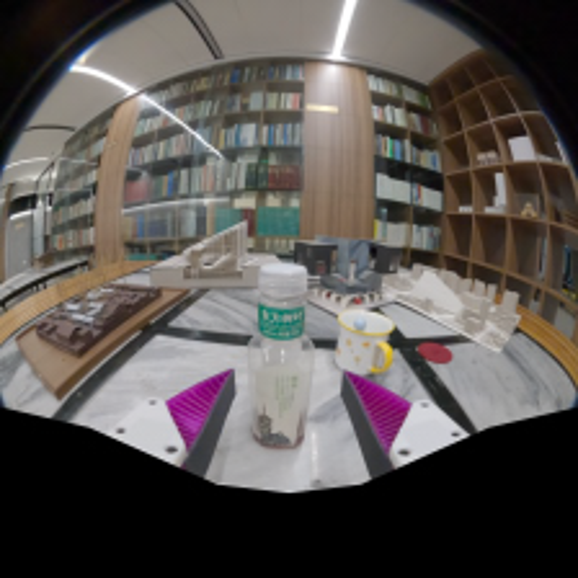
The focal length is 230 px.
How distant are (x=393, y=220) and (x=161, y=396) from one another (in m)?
2.83

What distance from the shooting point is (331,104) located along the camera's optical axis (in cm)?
181.3

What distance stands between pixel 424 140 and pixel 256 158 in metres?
2.11

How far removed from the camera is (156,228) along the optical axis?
223.4 centimetres

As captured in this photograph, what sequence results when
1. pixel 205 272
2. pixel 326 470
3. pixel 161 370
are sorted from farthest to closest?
pixel 205 272
pixel 161 370
pixel 326 470

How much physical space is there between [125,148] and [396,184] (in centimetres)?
343.8

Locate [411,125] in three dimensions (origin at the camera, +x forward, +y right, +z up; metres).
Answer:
(1.807, 1.443, 1.926)

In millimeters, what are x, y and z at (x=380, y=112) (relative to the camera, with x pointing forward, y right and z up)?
(1798, 1040, 2007)

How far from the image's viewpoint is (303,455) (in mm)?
205

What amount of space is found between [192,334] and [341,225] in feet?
6.57

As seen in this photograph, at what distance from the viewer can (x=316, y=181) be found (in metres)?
2.08

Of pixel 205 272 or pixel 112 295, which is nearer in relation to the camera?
pixel 112 295

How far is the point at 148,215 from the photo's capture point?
7.202 ft

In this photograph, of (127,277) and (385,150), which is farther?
(385,150)

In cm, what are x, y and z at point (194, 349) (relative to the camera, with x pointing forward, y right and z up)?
(41.7, -19.1, -12.4)

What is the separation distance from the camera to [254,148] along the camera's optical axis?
2.03 metres

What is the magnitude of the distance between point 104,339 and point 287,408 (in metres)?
0.44

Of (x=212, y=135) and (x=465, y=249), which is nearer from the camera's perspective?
(x=212, y=135)

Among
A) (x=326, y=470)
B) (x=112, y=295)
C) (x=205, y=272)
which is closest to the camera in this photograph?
(x=326, y=470)

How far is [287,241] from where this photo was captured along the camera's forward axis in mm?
2265

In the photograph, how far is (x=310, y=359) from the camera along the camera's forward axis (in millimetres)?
194

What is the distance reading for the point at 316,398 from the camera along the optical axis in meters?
0.31

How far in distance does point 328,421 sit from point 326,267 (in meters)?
0.52
